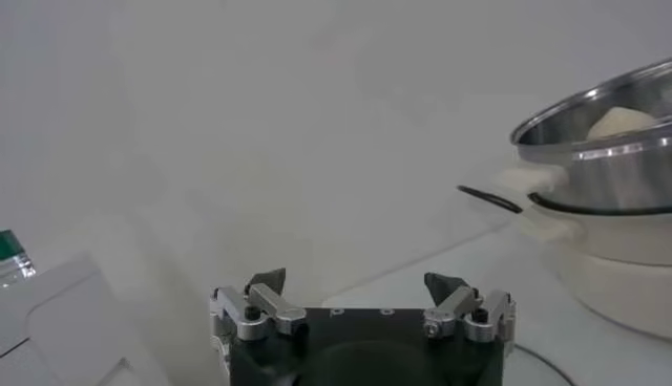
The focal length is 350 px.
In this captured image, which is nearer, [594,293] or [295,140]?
[594,293]

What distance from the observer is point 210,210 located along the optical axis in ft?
2.286

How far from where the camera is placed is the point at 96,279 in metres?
0.609

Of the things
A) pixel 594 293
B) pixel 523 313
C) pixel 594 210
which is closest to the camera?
pixel 594 210

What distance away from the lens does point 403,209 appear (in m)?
0.691

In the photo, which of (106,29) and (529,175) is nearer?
(529,175)

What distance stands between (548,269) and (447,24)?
44.2 centimetres

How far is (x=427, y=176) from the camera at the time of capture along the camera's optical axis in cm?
67.4

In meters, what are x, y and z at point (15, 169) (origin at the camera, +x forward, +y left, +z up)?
(0.682, 0.643, 0.050)

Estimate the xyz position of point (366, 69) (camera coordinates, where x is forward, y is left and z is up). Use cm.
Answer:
(62.7, -5.3, 22.6)

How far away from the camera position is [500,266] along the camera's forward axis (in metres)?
0.592

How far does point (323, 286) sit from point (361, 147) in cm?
30.3

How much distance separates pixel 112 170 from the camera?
680mm

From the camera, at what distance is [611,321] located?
15.48 inches

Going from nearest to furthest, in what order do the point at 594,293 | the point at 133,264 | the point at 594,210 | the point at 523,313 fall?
the point at 594,210 → the point at 594,293 → the point at 523,313 → the point at 133,264

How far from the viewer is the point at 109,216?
27.69 inches

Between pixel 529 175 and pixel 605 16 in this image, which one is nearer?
pixel 529 175

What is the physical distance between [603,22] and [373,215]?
1.751ft

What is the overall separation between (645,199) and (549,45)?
43.2 centimetres

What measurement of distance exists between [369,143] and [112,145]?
1.635 feet

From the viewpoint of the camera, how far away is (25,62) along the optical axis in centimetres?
63.5

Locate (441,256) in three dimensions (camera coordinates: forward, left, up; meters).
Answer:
(0.699, -0.210, -0.126)

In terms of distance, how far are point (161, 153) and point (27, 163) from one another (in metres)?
0.271
